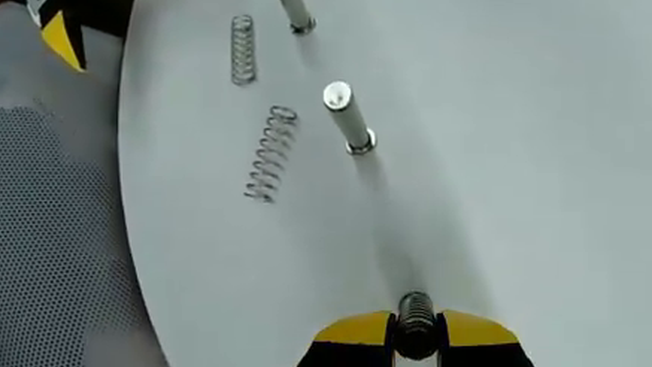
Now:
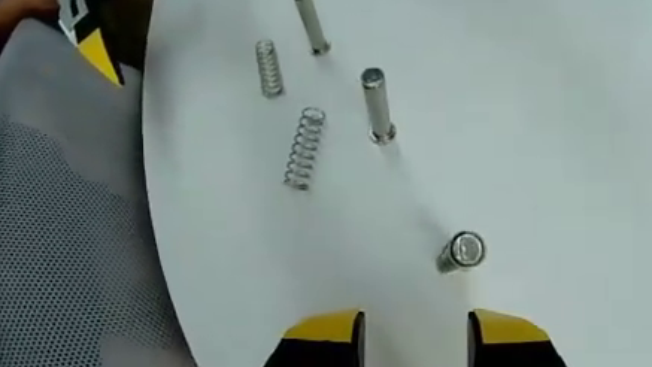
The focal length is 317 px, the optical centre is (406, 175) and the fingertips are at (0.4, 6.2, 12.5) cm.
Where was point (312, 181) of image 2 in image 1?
[276, 191]
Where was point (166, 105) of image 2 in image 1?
[142, 78]
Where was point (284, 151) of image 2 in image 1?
[249, 155]
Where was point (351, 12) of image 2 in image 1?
out of view
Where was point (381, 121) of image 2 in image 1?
[356, 132]
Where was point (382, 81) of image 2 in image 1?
[351, 99]
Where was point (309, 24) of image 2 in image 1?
[288, 1]
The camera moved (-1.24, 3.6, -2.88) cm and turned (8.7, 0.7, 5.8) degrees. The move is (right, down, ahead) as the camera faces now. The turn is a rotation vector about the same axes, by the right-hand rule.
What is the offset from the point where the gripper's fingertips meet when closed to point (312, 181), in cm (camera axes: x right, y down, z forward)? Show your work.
In image 1: (276, 191)
Lens distortion: small
Without the rotation = (276, 191) rotated by (-8.7, -0.7, -5.8) degrees = (273, 254)
Parallax in y = 254 - 181 = 73 px
Pixels from centre = 254 - 175 = 79 px
Depth = (focal length * move down - pixels from centre * move ahead) / parallax = (317 * 3.6 - 79 * (-2.88)) / 73 = (1141.2 - (-227.52)) / 73 = 1368.72 / 73 = 18.7 cm
Right of the camera ≈ -5.8 cm
Down from the camera ≈ 0.3 cm
Offset = (right, down, depth) - fingertips = (-5.8, 0.3, 18.7) - (0.4, 6.2, 12.5) = (-6.2, -5.9, 6.2) cm
Between the fingers? no
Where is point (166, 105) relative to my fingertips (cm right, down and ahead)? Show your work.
In image 1: (142, 78)
Lens distortion: noticeable, but triangulation still works here
Without the rotation = (142, 78) rotated by (-8.7, -0.7, -5.8) degrees = (137, 154)
Parallax in y = 154 - 105 = 49 px
Pixels from centre = 154 - 175 = -21 px
Depth = (focal length * move down - pixels from centre * move ahead) / parallax = (317 * 3.6 - (-21) * (-2.88)) / 49 = (1141.2 - 60.48) / 49 = 1080.72 / 49 = 22.1 cm
Right of the camera ≈ -21.8 cm
Down from the camera ≈ -6.3 cm
Offset = (right, down, depth) - fingertips = (-21.8, -6.3, 22.1) - (0.4, 6.2, 12.5) = (-22.2, -12.5, 9.6) cm
Between the fingers? no
